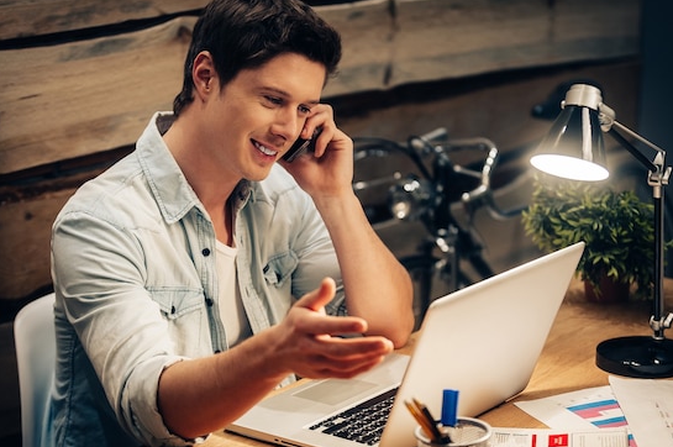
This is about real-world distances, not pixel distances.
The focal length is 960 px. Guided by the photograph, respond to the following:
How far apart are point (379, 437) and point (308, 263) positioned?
70 centimetres

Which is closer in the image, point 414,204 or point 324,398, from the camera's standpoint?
point 324,398

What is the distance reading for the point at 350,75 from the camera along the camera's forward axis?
2905 mm

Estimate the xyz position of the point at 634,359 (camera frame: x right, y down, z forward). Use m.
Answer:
(0.56, 0.26, 1.80)

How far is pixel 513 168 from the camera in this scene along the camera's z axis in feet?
12.1

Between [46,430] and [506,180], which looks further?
[506,180]

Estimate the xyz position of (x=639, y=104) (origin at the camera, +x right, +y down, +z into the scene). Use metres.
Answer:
(1.32, -0.52, 4.19)

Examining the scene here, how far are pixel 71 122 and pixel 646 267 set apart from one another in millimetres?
1336

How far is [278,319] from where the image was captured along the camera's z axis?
2054 mm

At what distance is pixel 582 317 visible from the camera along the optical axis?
6.91 feet

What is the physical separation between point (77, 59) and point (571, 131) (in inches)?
45.9

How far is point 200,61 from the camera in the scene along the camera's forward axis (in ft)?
6.14

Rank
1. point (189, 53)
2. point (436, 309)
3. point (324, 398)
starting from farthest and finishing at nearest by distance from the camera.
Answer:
point (189, 53), point (324, 398), point (436, 309)

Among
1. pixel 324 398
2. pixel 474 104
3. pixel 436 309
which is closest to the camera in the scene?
pixel 436 309

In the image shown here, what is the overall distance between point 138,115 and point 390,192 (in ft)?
2.66

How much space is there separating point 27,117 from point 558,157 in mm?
1179

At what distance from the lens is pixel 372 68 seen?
2979 millimetres

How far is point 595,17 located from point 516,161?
0.70 m

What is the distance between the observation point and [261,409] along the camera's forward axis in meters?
1.63

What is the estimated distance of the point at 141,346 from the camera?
150 cm

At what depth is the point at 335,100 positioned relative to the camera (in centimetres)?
291

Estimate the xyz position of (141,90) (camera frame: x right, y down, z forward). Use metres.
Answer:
(-0.48, -0.32, 2.36)

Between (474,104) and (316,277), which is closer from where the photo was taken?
(316,277)
